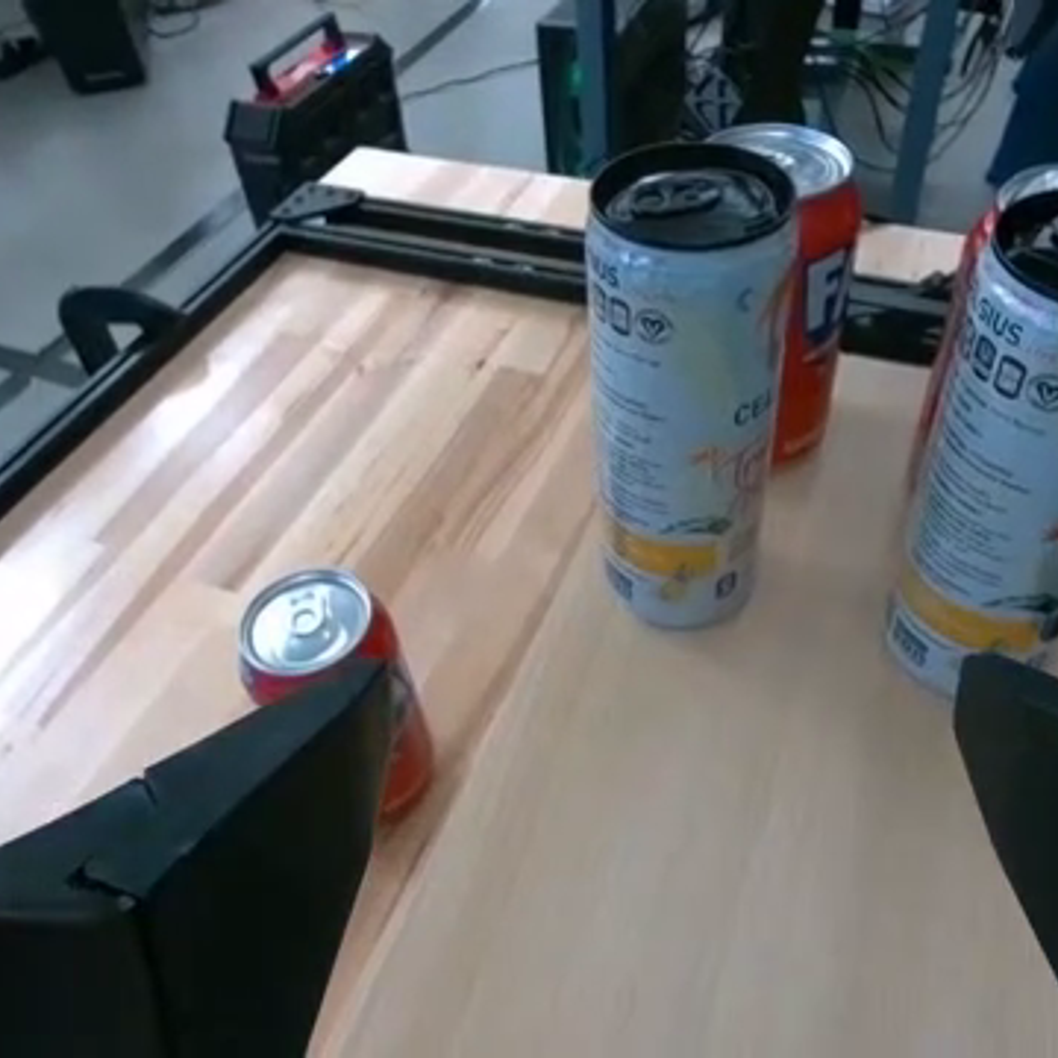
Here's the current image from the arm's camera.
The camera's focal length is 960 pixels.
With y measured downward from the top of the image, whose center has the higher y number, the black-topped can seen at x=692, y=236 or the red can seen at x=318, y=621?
the red can
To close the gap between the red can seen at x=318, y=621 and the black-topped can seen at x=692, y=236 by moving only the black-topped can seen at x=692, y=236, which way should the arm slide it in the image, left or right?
left
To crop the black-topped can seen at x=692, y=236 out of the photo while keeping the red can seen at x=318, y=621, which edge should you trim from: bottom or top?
top
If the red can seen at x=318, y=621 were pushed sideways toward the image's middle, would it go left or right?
right
